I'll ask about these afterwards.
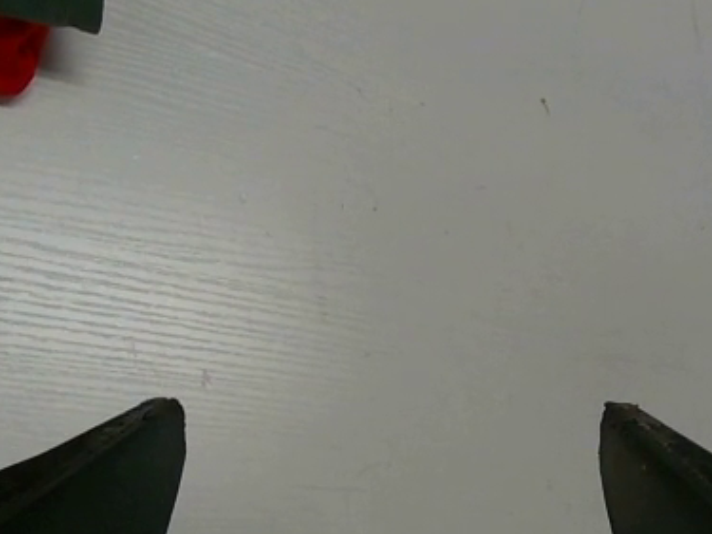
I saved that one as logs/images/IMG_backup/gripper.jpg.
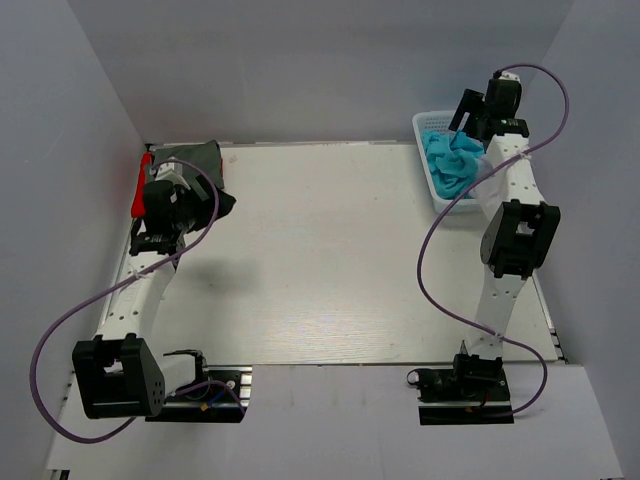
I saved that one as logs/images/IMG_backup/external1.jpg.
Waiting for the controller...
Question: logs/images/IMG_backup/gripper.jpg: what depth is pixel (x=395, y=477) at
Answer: 354 millimeters

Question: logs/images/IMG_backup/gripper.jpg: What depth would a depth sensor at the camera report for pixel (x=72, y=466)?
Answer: 106 millimeters

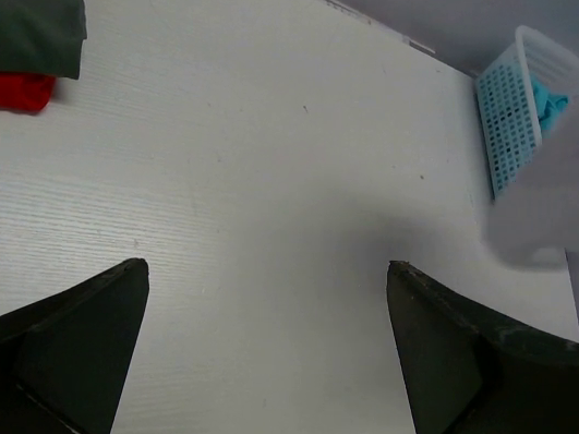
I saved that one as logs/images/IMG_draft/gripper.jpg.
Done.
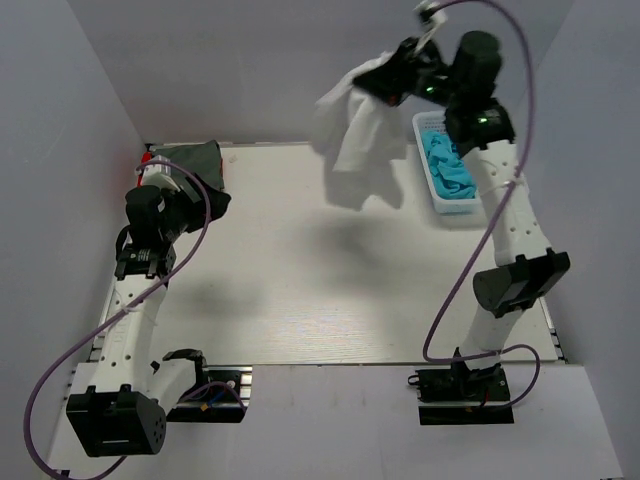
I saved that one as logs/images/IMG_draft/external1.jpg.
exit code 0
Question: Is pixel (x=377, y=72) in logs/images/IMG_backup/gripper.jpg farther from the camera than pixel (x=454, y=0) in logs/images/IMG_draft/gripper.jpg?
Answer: No

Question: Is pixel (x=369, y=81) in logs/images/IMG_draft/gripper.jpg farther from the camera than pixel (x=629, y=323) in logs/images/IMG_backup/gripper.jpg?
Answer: Yes

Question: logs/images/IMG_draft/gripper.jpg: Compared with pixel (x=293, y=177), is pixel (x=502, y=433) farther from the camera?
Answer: No

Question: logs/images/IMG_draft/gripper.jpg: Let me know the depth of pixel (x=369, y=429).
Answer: 459 millimeters

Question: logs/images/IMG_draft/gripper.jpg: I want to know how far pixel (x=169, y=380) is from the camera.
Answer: 357 millimeters

